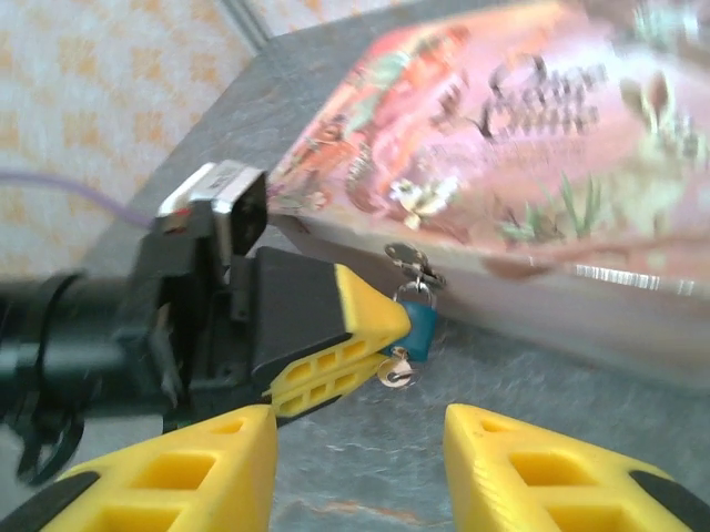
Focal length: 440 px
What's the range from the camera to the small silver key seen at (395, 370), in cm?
In camera coordinates, the small silver key seen at (395, 370) has a depth of 18.6 centimetres.
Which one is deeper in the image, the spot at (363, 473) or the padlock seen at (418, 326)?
From the camera's viewpoint, the farther of the padlock seen at (418, 326) and the spot at (363, 473) is the spot at (363, 473).
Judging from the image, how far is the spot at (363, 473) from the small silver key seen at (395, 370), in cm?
A string stretched from the spot at (363, 473) to the small silver key seen at (395, 370) would measure 7.9 centimetres.
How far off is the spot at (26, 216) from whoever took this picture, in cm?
The spot at (26, 216) has a depth from the camera of 57.7 centimetres.
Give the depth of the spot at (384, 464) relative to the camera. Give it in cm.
The distance between the lens and the spot at (384, 464) is 22.6 centimetres.
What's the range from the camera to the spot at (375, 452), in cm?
Looking through the camera, the spot at (375, 452) is about 23.2 centimetres away.
